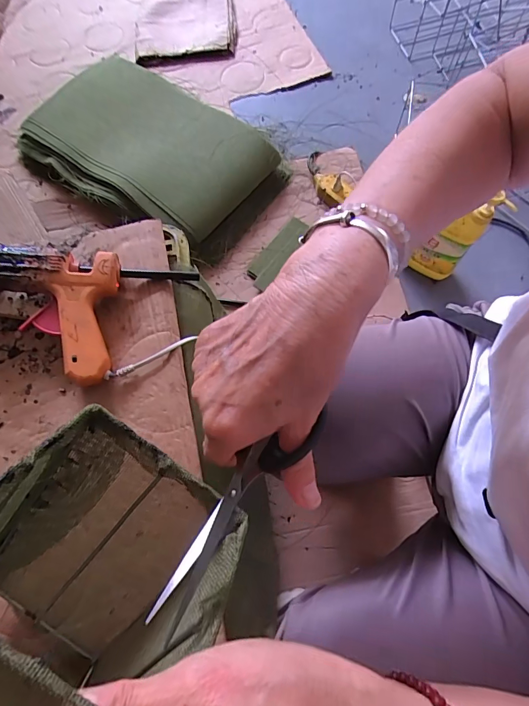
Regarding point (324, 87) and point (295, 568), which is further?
point (324, 87)

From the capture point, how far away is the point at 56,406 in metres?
0.46

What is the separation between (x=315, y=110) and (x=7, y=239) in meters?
0.84

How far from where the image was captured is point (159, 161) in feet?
2.90

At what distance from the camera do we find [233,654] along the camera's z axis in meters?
0.18

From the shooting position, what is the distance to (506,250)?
34.45 inches

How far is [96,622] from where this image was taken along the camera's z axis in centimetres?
38.2

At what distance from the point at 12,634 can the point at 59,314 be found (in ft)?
1.07

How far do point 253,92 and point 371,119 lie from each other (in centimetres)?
32.2

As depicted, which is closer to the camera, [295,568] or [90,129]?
[295,568]

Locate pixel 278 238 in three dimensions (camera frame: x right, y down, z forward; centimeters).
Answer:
(3.2, -26.2, 89.9)

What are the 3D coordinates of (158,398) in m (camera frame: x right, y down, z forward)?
(-0.123, 0.053, 0.457)

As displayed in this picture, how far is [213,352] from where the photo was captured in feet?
0.70

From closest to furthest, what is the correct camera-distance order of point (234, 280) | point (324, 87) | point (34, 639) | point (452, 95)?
point (452, 95) → point (34, 639) → point (234, 280) → point (324, 87)

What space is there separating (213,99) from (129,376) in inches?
38.44

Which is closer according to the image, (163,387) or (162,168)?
(163,387)

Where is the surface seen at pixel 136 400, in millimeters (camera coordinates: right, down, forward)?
(-149, 55, 458)

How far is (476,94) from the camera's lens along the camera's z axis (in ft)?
0.82

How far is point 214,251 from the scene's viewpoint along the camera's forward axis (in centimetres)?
89.1

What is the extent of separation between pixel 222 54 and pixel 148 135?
437 mm

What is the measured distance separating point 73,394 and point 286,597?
1.622 ft

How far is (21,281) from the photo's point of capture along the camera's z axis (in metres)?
0.45

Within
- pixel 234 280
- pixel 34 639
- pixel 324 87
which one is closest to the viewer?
pixel 34 639
